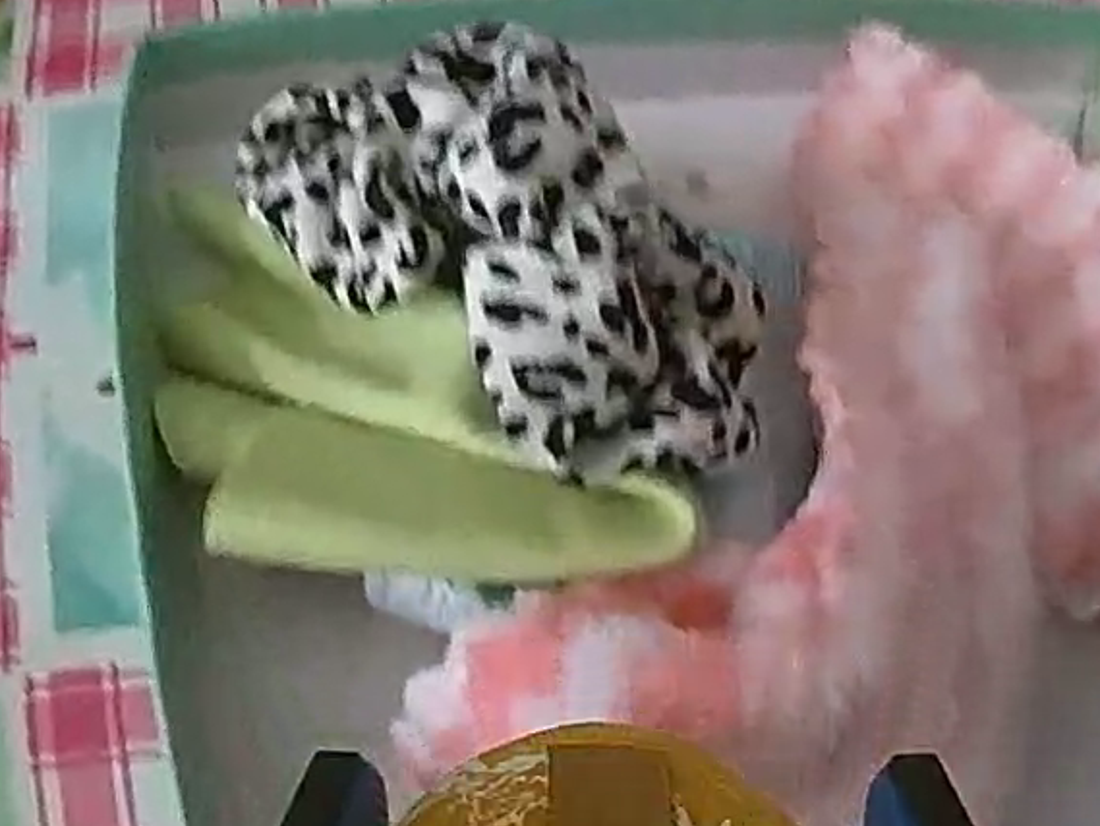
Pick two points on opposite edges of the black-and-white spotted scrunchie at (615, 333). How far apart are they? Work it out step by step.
Actual size ≈ 6.9 cm
Edges: (366, 79), (684, 468)
Size in pixels = √((684 − 366)² + (468 − 79)²) = 502 px
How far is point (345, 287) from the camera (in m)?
0.167
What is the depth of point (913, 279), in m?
0.186
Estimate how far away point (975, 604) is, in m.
0.163
